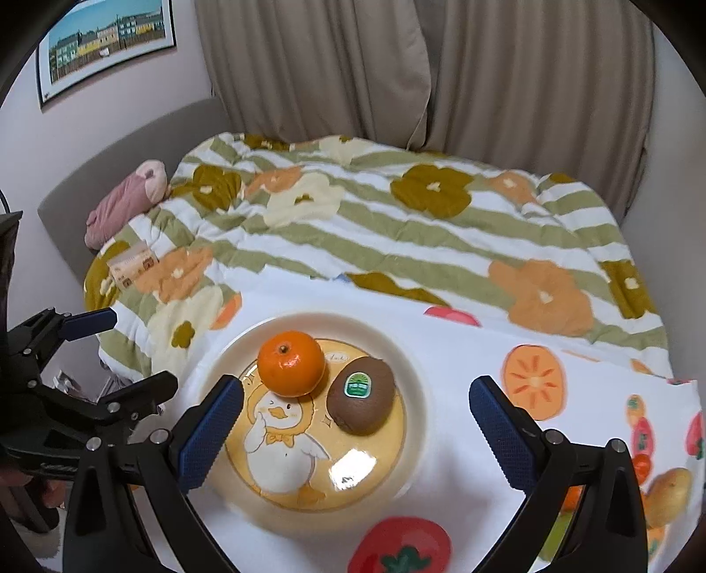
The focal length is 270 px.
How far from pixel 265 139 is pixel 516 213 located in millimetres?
1207

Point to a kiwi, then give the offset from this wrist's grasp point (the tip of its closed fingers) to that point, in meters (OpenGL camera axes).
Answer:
[361,395], offset (0.005, -0.030, -0.056)

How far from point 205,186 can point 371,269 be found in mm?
720

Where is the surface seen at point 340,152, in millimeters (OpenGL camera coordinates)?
(-53, 617, -1001)

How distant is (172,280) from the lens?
0.611 m

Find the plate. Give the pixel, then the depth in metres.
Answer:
(403, 382), 0.214 metres

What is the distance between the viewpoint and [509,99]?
71.2 centimetres

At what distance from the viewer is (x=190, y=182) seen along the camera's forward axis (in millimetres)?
846

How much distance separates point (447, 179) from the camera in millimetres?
738

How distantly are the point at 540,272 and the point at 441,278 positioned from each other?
261 millimetres

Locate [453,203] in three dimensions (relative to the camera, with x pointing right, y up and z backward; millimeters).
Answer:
(281, 275, -687)

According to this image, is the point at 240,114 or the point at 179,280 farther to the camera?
the point at 240,114

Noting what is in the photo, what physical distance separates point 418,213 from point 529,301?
0.389 m

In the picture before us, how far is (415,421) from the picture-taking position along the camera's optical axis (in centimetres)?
19.1

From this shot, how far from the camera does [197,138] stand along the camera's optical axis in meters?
0.956

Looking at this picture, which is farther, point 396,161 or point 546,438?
point 396,161

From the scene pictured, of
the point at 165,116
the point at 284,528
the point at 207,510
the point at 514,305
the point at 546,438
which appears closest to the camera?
the point at 546,438

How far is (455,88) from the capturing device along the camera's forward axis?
75.3cm

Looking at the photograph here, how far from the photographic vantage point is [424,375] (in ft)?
0.664
